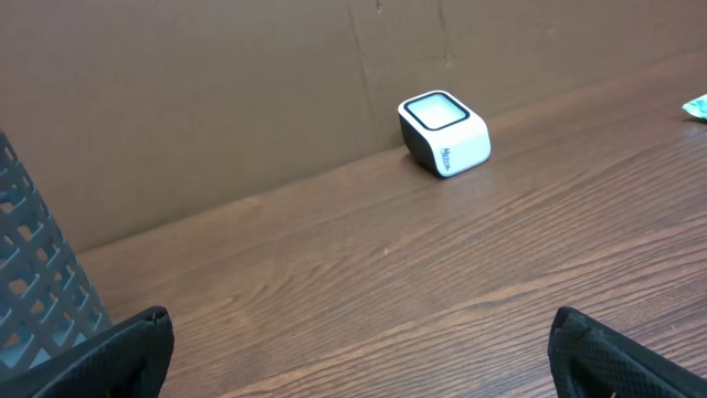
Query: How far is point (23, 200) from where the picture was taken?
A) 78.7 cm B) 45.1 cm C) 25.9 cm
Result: C)
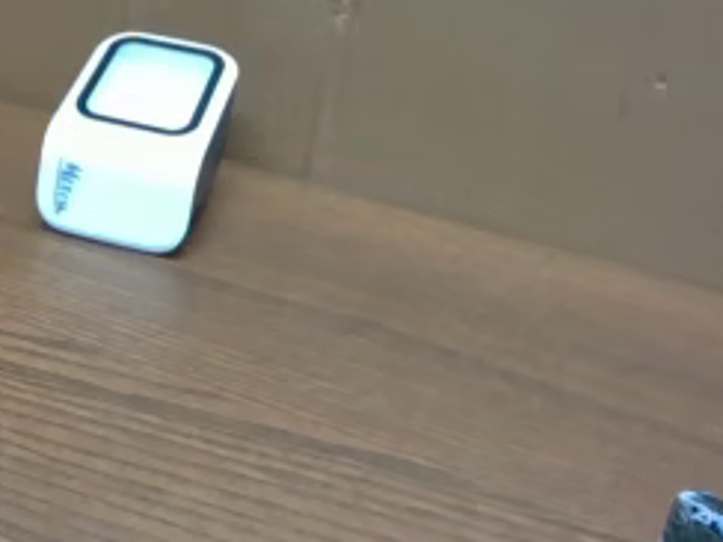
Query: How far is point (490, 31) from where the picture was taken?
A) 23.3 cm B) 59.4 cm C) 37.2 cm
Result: B)
